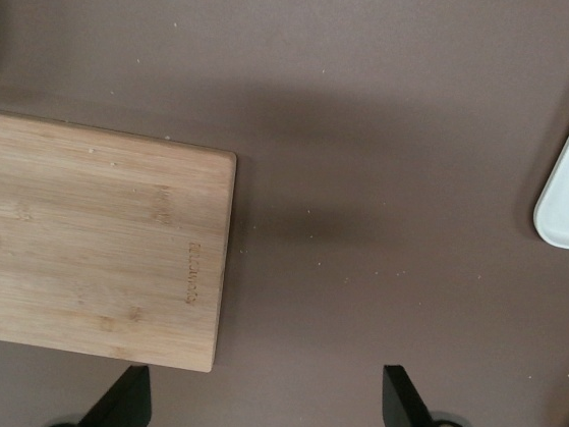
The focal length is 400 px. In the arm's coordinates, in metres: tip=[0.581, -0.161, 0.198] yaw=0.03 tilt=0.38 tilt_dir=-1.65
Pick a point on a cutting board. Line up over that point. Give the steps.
Cutting board: pixel (98, 227)
Spot straight below the gripper: (289, 192)
Error right in the picture ≈ -0.171 m
Error up in the picture ≈ -0.026 m
Picture right, in the arm's axes = (cos(yaw), sin(yaw)) = (cos(0.03), sin(0.03)) = (1.000, 0.030)
Picture up, in the arm's axes = (-sin(yaw), cos(yaw)) = (-0.030, 1.000)
Move = error right · picture right + error up · picture up = -0.171 · (1.000, 0.030) + (-0.026) · (-0.030, 1.000) = (-0.170, -0.031) m
New position = tip + move = (0.581, -0.161) + (-0.170, -0.031) = (0.411, -0.192) m
Length of the move = √((-0.170)² + (-0.031)²) = 0.173 m
Lined up already (within 0.02 m)? 0.173 ≥ 0.02, so no
